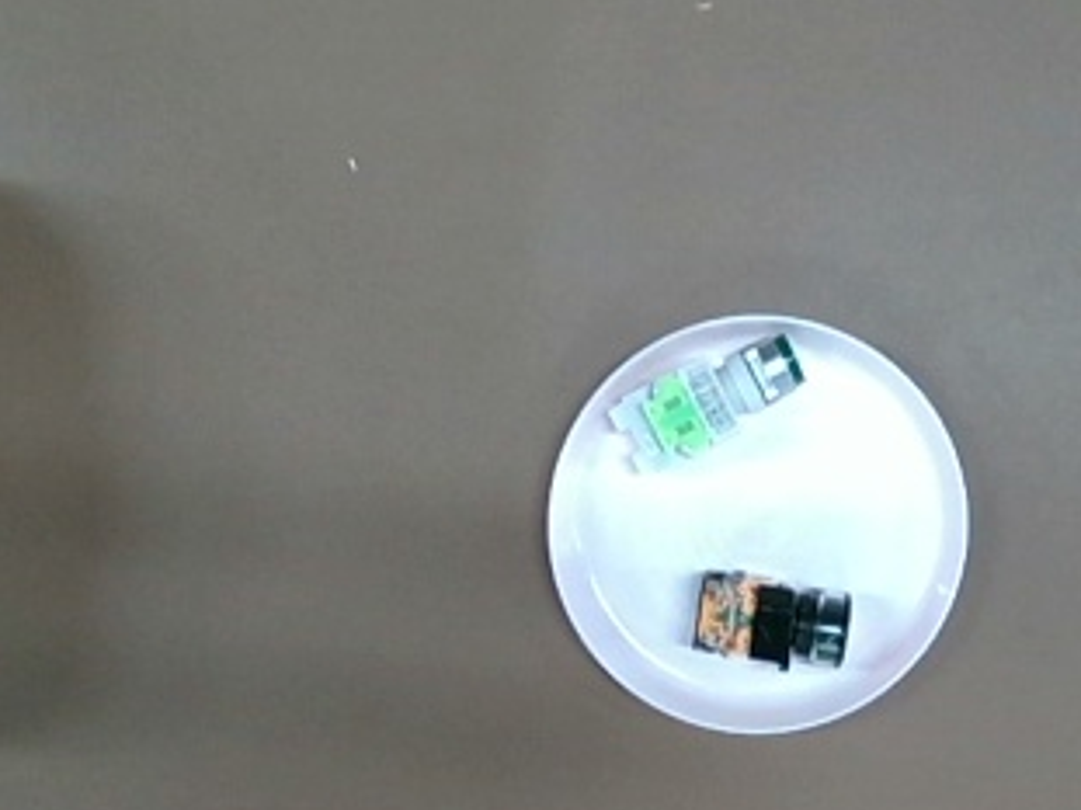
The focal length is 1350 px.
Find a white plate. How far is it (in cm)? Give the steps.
Pixel: (839, 488)
Edges: (550, 524), (968, 524)
Span in the image = 968 - 550 = 418 px
Real span: about 18.5 cm
Distance = focal length * real span / span in the image = 1350 * 18.5 / 418 = 59.7 cm
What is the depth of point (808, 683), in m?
0.611
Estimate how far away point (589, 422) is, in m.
0.589
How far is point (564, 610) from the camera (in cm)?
61.6
